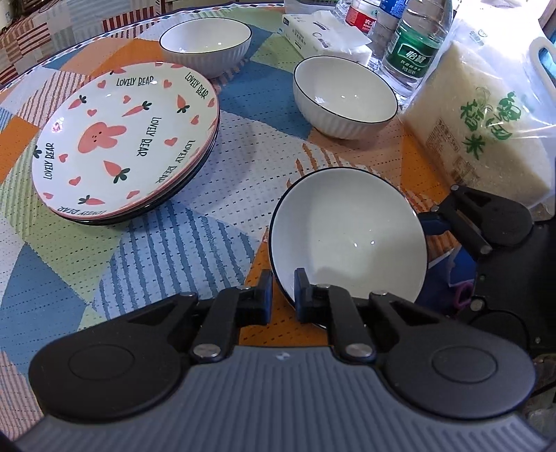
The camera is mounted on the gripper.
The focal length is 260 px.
**Question:** Please identify which of pixel (390, 21) and the spot at (323, 31) is nearest the camera. Answer in JSON.
**Answer:** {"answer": "pixel (390, 21)"}

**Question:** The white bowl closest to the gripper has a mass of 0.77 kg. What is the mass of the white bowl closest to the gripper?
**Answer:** 0.77 kg

**Question:** Give the depth of the table at (146, 257) relative to the camera. (Unit: cm) Answer in JSON.
**Answer:** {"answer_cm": 19.8}

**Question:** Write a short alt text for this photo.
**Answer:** Gripper at a bowl on a patterned tablecloth

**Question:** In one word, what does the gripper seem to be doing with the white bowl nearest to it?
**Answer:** Grasping

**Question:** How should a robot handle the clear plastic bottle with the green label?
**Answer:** Grip gently and keep it upright

